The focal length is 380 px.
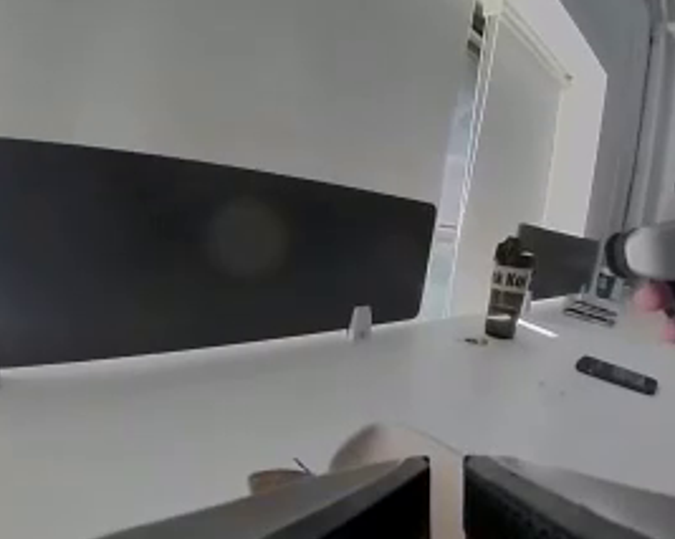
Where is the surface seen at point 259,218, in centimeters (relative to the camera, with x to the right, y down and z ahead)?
(-10.5, -6.7, 52.3)

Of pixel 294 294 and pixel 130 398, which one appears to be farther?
pixel 294 294

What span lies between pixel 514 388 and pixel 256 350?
0.386m

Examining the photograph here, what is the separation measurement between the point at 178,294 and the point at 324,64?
20.93 inches

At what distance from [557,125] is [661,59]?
65.31 inches

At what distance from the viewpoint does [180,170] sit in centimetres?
45.0

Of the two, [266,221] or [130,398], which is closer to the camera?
[130,398]

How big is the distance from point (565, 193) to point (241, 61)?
1.478 metres

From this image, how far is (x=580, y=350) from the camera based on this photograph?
2.232 ft

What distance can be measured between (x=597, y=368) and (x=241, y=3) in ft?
2.961

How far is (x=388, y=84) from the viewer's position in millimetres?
842

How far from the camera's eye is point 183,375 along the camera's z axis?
1.539ft

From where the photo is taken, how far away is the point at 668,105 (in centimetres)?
205.8

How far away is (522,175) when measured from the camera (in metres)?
1.368

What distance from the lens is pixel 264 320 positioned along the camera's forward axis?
1.848ft

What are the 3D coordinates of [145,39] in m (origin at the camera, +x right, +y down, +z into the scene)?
(-0.309, -0.342, 0.539)

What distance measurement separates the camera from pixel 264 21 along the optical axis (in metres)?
0.642

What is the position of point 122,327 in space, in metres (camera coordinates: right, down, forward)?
(-0.256, 0.066, 0.448)

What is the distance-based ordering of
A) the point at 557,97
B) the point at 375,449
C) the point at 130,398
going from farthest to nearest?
the point at 557,97, the point at 130,398, the point at 375,449

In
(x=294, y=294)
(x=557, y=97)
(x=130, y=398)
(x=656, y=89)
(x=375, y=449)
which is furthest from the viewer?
(x=656, y=89)

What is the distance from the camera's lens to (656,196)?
7.107ft

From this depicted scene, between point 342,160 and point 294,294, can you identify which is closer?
point 294,294

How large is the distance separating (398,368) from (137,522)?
39.5cm
